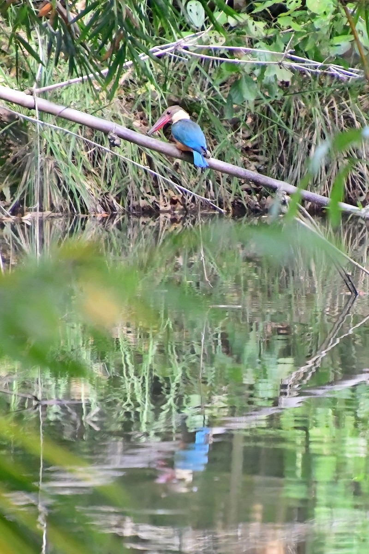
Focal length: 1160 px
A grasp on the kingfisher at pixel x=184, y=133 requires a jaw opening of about 0.1 m.
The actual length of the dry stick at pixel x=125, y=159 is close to 0.8 m.
